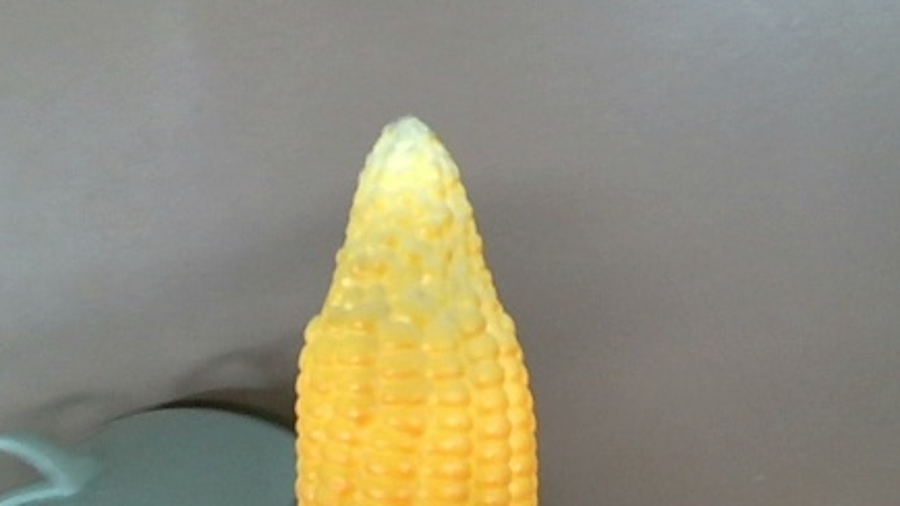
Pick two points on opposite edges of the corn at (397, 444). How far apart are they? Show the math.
Actual span ~ 4.0 cm
Edge pixels: (297, 444), (533, 444)
Span in the image = 533 - 297 = 236 px
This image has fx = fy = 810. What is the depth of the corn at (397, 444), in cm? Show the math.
Distance = focal length * actual span / span in the image = 810 * 4.0 / 236 = 13.7 cm
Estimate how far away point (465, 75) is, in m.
0.407
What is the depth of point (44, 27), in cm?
42.1
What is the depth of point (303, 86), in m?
0.415
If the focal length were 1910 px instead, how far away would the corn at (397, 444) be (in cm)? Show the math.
Distance = focal length * actual span / span in the image = 1910 * 4.0 / 236 = 32.4 cm
